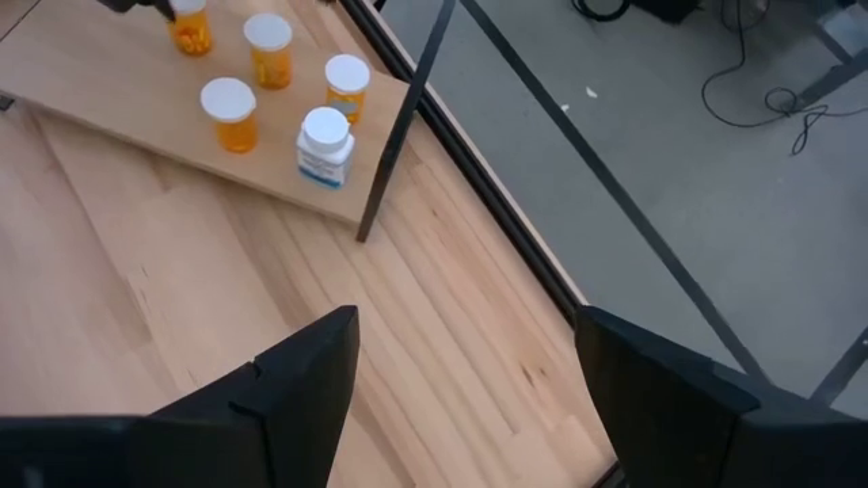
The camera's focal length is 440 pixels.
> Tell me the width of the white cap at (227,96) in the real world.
0.048 metres
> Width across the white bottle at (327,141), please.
0.051 metres
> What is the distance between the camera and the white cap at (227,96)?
0.401 metres
